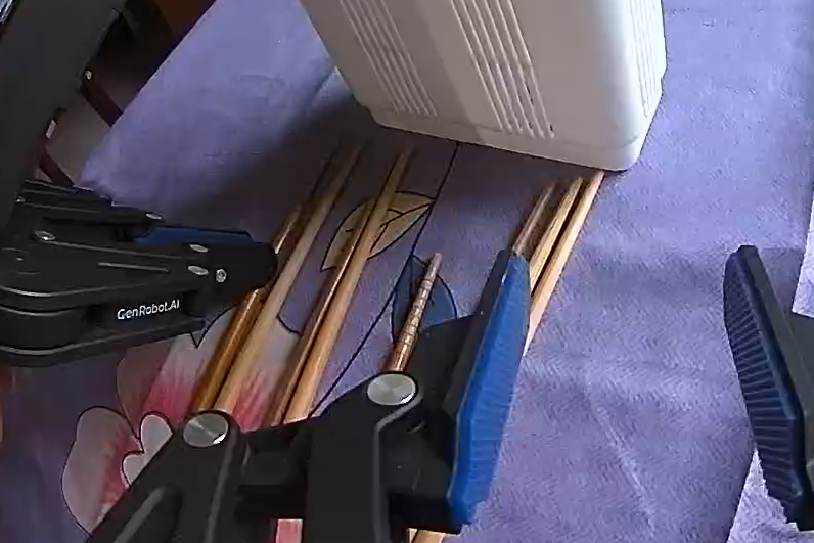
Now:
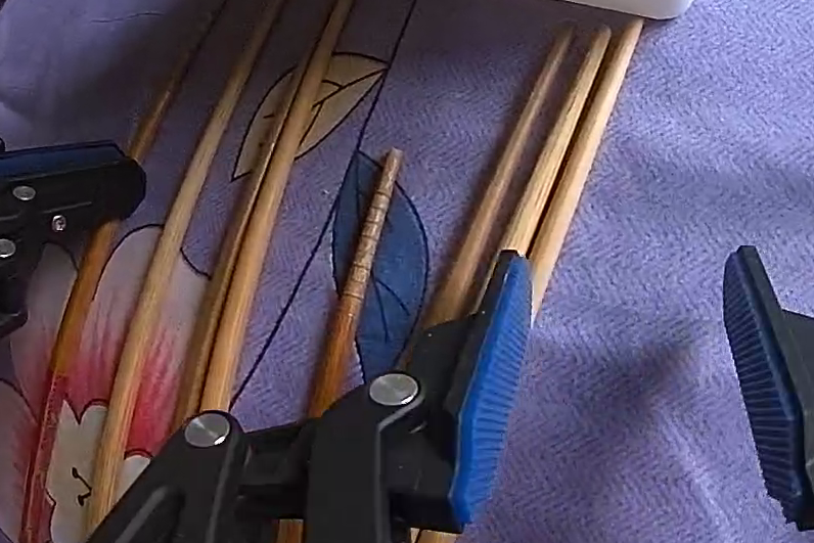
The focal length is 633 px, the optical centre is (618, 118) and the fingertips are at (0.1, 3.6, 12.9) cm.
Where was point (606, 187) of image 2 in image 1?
[575, 278]
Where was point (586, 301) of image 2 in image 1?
[559, 349]
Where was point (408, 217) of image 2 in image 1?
[445, 297]
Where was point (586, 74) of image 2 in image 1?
[564, 207]
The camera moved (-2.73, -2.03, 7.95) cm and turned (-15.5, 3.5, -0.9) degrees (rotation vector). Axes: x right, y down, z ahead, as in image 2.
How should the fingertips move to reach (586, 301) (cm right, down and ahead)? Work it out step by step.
In image 1: (559, 349)
Lens distortion: too large to triangulate
Depth: about 13.7 cm
Right of the camera = (x - centre x) * depth / focal length = (586 - 618) * 13.7 / 633 = -0.7 cm
Down from the camera = (y - centre y) * depth / focal length = (301 - 118) * 13.7 / 633 = 4.0 cm
Offset = (right, down, depth) - fingertips = (-0.7, 4.0, 13.7) - (0.1, 3.6, 12.9) = (-0.8, 0.4, 0.8) cm
Would closing now pinch that exact spot? maybe
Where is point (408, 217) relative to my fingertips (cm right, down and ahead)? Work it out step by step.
In image 1: (445, 297)
Lens distortion: too large to triangulate
Depth: about 14.8 cm
Right of the camera: about -5.2 cm
Down from the camera: about 2.4 cm
Offset = (right, down, depth) - fingertips = (-5.2, 2.4, 14.8) - (0.1, 3.6, 12.9) = (-5.3, -1.2, 1.9) cm
Would closing now pinch that exact spot? no
